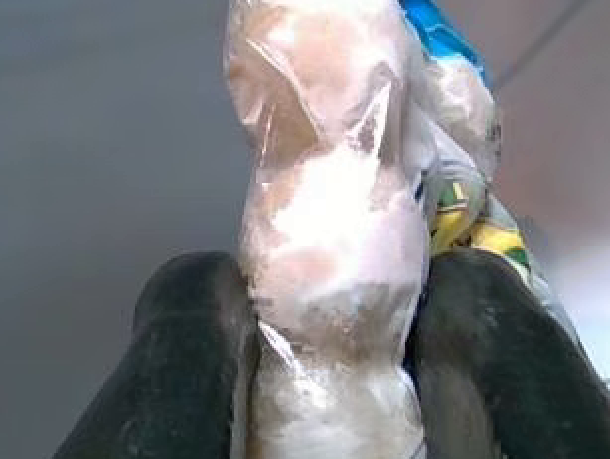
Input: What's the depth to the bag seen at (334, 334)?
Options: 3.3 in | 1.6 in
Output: 3.3 in
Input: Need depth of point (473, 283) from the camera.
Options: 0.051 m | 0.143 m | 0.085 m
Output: 0.085 m
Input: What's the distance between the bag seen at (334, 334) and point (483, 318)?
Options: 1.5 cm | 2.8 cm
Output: 1.5 cm
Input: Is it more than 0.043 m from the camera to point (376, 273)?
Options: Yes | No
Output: Yes
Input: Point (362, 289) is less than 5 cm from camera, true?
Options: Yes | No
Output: No
